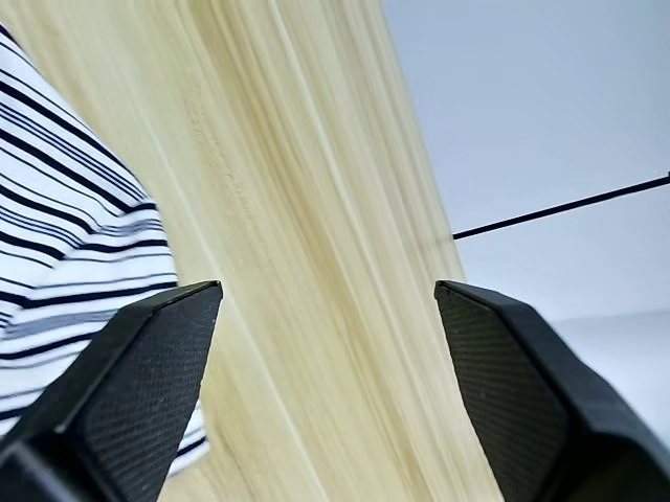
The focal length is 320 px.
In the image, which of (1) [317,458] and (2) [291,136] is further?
(2) [291,136]

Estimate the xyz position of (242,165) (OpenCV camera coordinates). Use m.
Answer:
(-0.066, -0.075, 0.229)

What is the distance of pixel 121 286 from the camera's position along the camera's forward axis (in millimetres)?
142

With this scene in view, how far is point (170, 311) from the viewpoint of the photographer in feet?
0.236

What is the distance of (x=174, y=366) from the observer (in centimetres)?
7.4

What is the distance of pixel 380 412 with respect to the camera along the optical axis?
0.311 meters

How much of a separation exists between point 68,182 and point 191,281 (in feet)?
0.223

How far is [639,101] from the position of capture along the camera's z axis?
2.547ft

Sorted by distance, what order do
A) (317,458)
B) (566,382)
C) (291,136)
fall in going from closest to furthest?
(566,382)
(317,458)
(291,136)

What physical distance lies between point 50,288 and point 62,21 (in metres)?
0.128

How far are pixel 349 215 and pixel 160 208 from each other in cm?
21.8

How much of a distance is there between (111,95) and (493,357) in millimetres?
202

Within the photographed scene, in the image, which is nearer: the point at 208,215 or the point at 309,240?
the point at 208,215

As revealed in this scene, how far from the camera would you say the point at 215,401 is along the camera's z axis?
0.553 feet

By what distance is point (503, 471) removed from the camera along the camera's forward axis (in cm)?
6.9

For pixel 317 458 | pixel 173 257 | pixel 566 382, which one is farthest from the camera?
pixel 317 458

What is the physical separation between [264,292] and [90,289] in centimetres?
10.2

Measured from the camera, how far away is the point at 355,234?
1.180 ft

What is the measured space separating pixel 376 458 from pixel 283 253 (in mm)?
202

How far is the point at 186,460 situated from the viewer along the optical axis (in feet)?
0.483

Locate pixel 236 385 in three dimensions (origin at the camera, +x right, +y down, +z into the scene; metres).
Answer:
(-0.056, 0.066, 0.181)

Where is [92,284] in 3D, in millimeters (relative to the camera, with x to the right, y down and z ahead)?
(-100, 6, 132)
